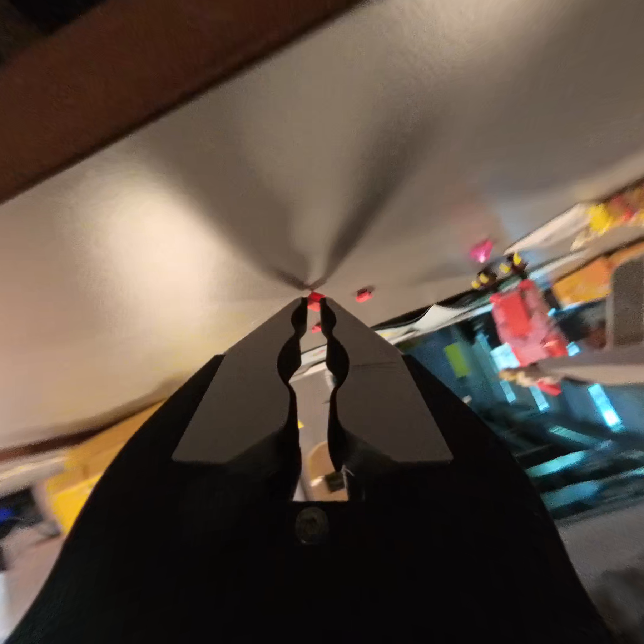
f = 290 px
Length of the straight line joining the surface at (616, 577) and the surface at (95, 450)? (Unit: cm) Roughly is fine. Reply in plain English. The surface at (616, 577) and the surface at (95, 450) sit about 363 cm from each other.
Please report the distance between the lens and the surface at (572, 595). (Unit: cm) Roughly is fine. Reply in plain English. In camera coordinates, the surface at (572, 595) has a depth of 5 cm.
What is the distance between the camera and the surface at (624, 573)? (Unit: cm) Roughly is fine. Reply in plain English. In this image, the depth of the surface at (624, 573) is roughly 229 cm.
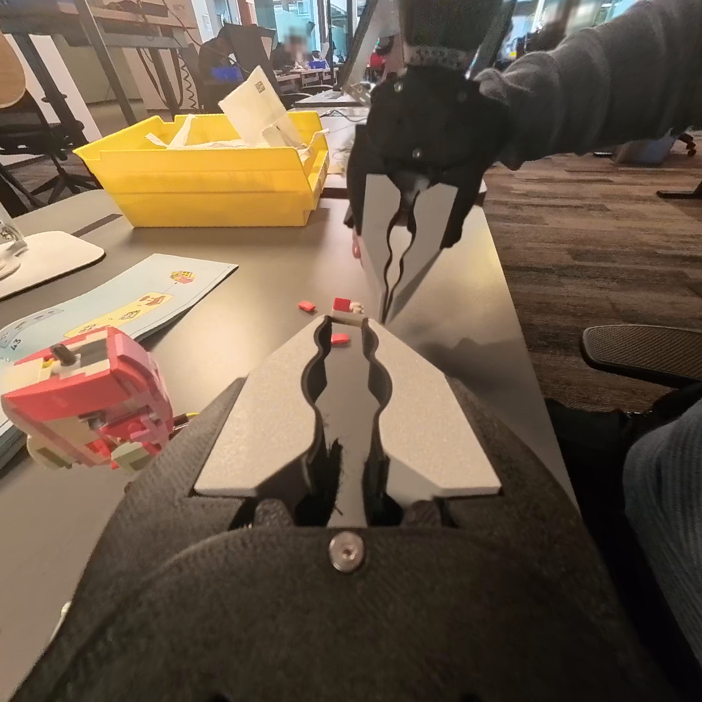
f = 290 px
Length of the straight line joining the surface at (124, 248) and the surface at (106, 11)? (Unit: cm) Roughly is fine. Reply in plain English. The surface at (124, 248) and the surface at (106, 11) sit about 222 cm from each other.
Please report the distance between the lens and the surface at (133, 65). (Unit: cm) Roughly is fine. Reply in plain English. In camera coordinates, the surface at (133, 65) has a depth of 374 cm.
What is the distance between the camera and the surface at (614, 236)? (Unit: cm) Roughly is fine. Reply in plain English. In this image, the depth of the surface at (614, 236) is roughly 185 cm.
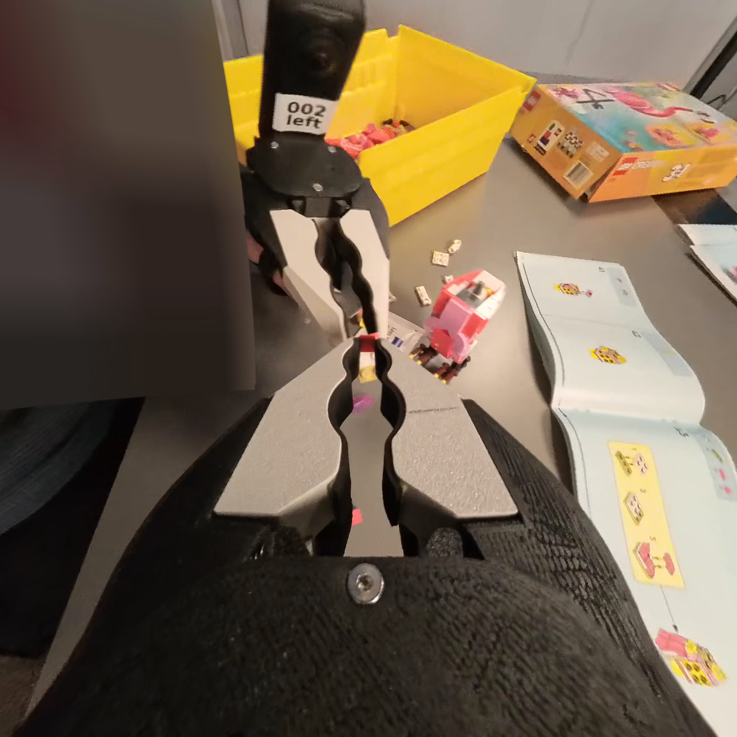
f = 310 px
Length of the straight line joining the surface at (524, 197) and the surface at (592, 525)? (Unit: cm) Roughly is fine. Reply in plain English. The surface at (524, 197) and the surface at (592, 525) sit about 47 cm from each other.
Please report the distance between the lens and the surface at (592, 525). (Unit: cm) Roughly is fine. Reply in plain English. In camera coordinates, the surface at (592, 525) has a depth of 6 cm.
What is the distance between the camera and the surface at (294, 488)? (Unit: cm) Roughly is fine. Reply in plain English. In this image, the depth of the surface at (294, 488) is roughly 7 cm.
